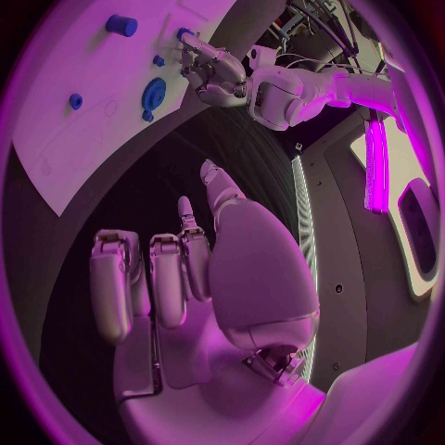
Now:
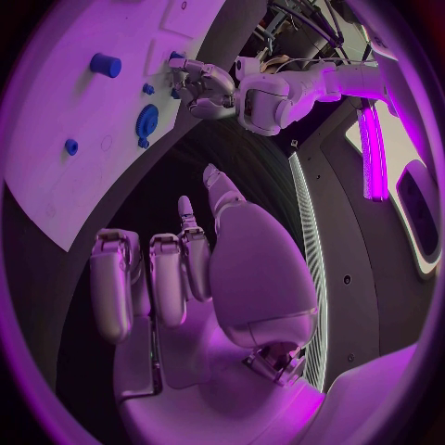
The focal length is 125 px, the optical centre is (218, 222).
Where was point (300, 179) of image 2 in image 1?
[301, 183]
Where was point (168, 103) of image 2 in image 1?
[176, 80]
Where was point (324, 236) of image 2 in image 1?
[319, 244]
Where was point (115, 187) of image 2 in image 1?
[114, 158]
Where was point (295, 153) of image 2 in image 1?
[298, 157]
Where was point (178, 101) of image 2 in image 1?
[186, 82]
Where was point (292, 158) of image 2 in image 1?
[295, 162]
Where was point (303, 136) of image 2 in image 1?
[308, 141]
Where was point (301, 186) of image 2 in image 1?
[302, 191]
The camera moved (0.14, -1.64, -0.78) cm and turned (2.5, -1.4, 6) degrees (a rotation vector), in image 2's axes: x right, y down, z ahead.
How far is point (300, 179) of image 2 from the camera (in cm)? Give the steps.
In image 1: (301, 183)
Lens distortion: too large to triangulate
Depth by eye ~ 207.2 cm
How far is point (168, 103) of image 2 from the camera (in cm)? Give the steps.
In image 1: (176, 80)
Lens distortion: too large to triangulate
Depth by eye ~ 23.6 cm
